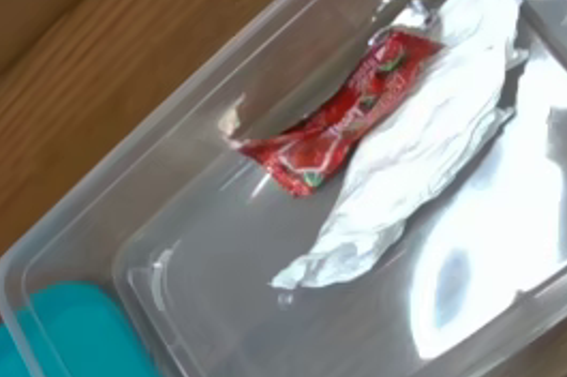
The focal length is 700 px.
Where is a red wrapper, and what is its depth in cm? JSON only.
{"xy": [302, 155], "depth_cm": 39.2}
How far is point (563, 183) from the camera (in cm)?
37.6
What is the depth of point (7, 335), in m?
0.483
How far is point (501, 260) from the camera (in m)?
0.386
